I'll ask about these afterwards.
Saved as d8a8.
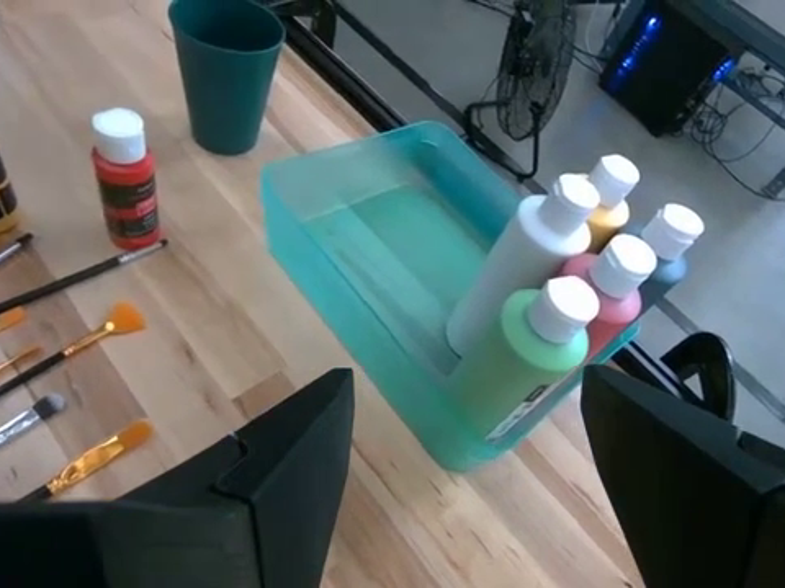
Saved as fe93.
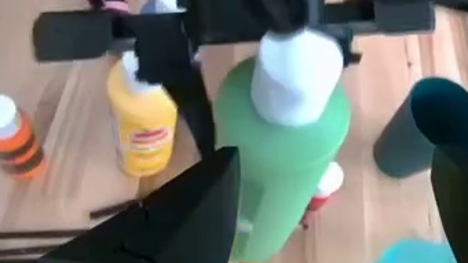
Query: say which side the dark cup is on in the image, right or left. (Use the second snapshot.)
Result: Right.
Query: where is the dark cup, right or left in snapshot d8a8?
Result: Left.
